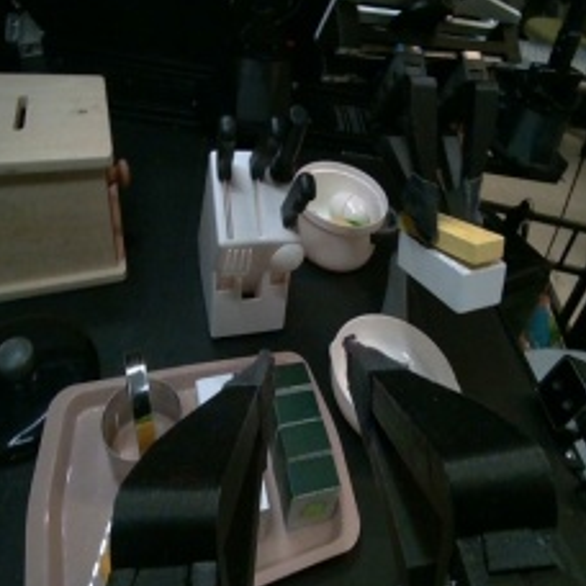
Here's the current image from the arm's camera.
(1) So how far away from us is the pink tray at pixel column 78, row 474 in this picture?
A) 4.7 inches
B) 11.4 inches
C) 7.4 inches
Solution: B) 11.4 inches
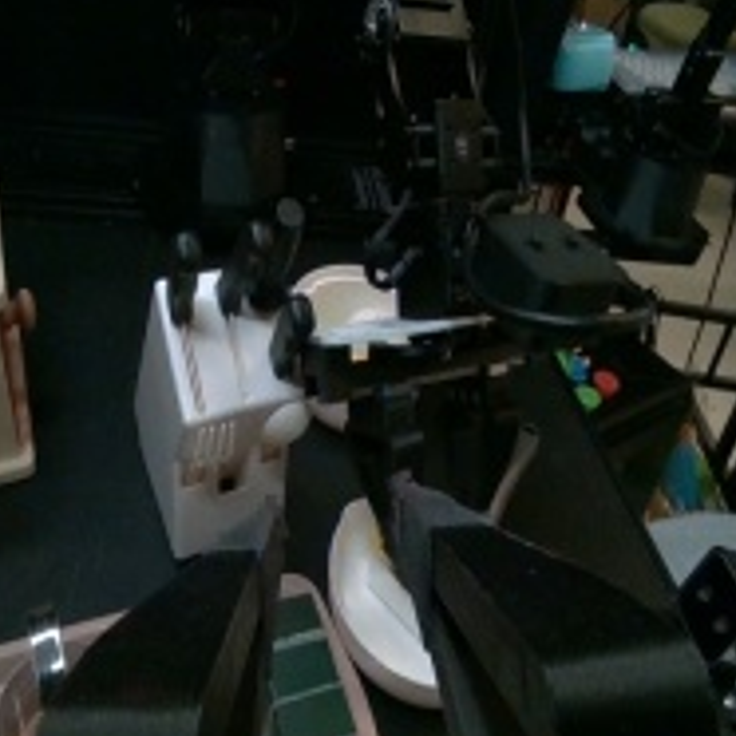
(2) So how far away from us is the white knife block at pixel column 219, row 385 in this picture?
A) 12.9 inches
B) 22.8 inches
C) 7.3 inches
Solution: A) 12.9 inches
